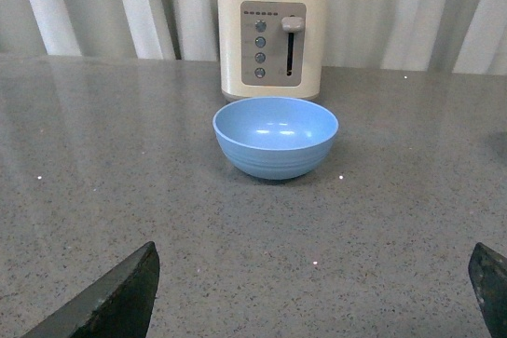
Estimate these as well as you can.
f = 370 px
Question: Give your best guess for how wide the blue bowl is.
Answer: 11.7cm

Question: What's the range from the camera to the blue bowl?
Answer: 46.8cm

